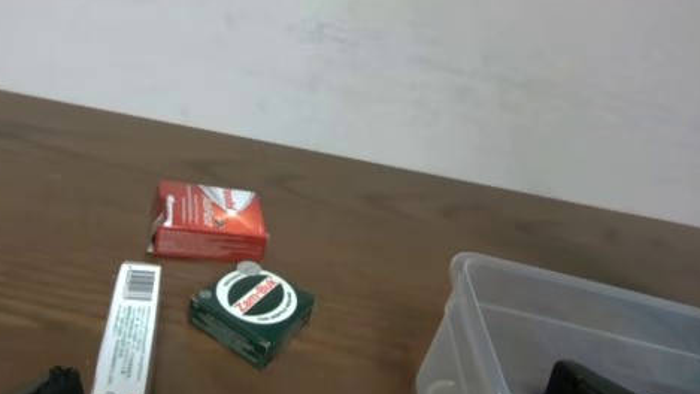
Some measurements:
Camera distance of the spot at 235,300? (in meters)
It's roughly 0.32 m from the lens.
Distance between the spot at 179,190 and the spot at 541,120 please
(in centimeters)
Around 47 cm.
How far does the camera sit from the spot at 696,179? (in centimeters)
Roughly 73 cm from the viewpoint.
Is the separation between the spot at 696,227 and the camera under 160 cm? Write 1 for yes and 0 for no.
1
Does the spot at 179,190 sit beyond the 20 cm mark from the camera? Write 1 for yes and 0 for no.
1
